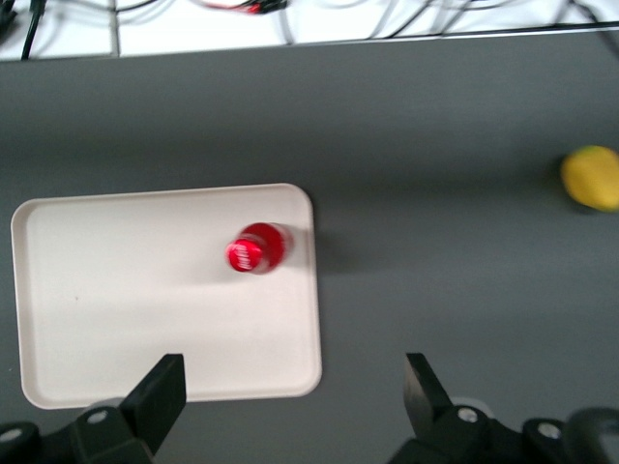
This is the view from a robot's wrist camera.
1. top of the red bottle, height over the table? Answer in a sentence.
Measured up from the table, the highest point of the red bottle is at 176 millimeters.
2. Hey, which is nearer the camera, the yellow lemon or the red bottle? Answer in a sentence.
From the camera's viewpoint, the closer of the yellow lemon and the red bottle is the red bottle.
